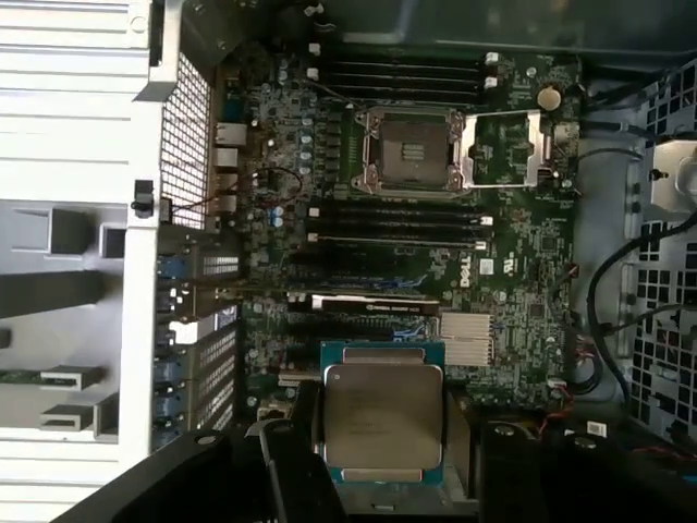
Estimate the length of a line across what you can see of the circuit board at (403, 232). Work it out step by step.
True size ≈ 28.7 cm
Endpoints: (242, 236), (572, 228)
Apparent size = √((572 − 242)² + (236 − 228)²) = 330 px
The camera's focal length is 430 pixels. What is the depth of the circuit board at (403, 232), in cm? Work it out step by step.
Distance = focal length × true size / apparent size = 430 × 28.7 / 330 = 37.4 cm
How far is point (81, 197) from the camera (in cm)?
39.1
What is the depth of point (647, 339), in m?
0.365
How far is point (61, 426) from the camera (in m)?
0.368
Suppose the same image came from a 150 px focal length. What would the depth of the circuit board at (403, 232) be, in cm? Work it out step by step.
Distance = focal length × true size / apparent size = 150 × 28.7 / 330 = 13.0 cm
